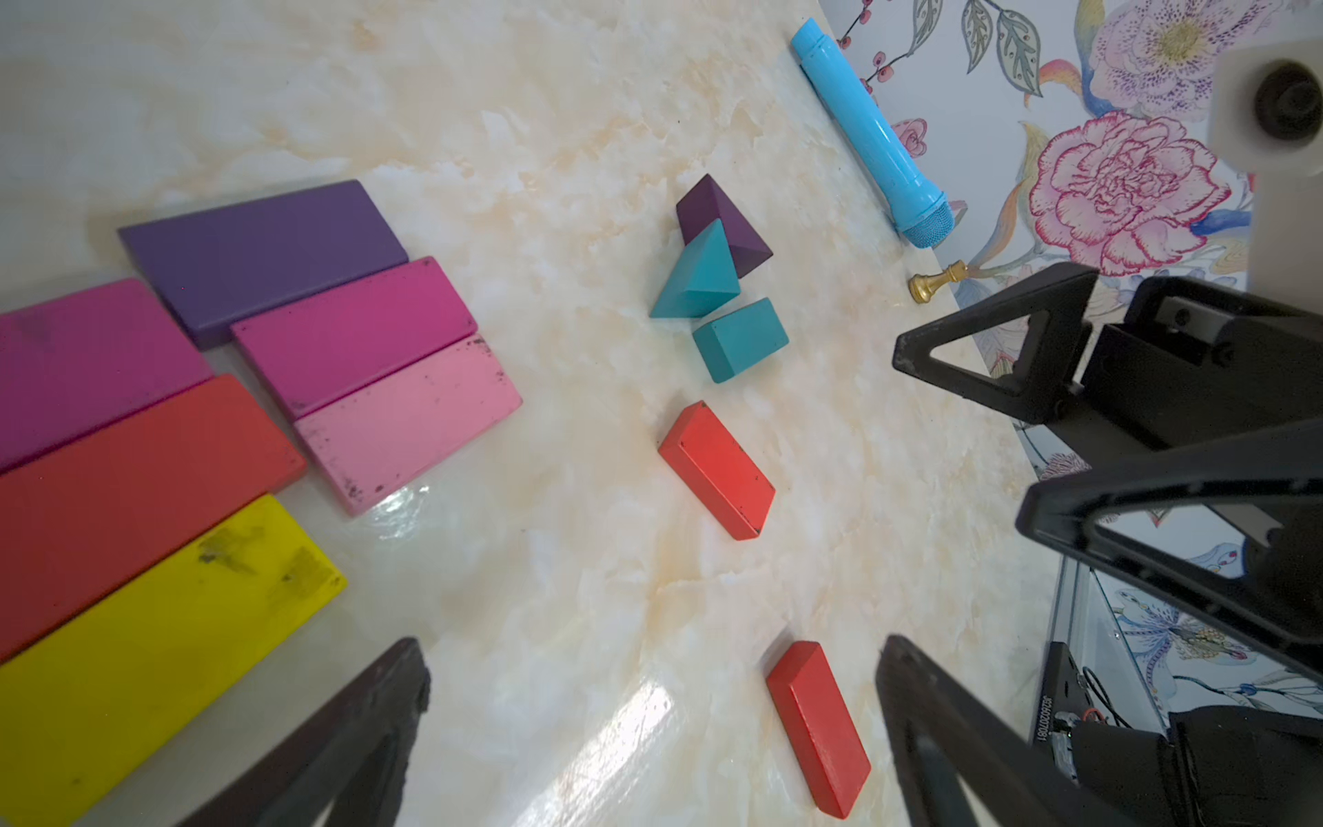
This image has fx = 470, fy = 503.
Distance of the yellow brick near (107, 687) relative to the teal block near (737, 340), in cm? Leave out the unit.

23.6

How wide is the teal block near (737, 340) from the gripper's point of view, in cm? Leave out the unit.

2.9

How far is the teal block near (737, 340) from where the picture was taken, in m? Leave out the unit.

0.250

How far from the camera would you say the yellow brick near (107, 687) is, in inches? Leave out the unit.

3.8

